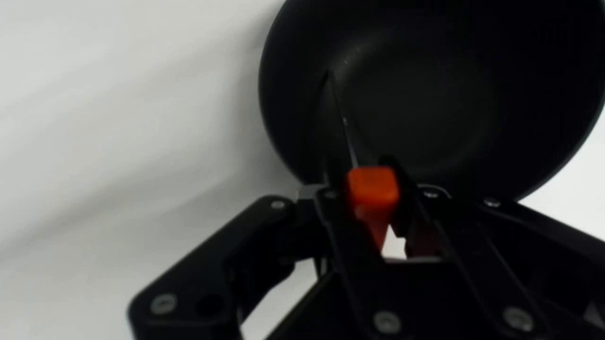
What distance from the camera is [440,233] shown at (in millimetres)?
99

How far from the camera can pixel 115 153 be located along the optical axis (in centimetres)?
27.1

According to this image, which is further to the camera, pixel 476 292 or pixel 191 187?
pixel 191 187

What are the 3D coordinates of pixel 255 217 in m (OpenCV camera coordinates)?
(-0.016, 0.015, 0.114)

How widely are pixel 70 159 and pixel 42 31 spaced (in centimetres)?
9.8

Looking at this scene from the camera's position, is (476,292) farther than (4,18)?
No

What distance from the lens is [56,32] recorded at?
0.264 metres

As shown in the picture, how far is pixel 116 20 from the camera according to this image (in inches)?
10.79

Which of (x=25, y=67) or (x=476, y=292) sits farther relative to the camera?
(x=25, y=67)

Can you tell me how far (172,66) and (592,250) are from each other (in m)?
0.285

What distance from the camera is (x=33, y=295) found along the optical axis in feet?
0.831

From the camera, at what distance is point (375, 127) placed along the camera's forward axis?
249 mm

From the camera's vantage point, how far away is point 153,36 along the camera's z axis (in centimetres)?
28.2

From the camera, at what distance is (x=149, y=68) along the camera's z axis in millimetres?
280

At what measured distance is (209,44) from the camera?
288mm

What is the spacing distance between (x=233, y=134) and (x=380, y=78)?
0.121 meters

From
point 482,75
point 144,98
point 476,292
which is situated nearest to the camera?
point 476,292

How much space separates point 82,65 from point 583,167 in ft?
1.344

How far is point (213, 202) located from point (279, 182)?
54mm

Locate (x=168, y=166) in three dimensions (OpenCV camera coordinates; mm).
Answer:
(-107, -4, 272)

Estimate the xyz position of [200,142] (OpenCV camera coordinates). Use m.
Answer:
(-0.083, -0.023, 0.276)

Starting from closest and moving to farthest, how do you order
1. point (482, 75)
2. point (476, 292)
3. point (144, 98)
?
point (476, 292) < point (482, 75) < point (144, 98)

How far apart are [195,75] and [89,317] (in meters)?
0.199
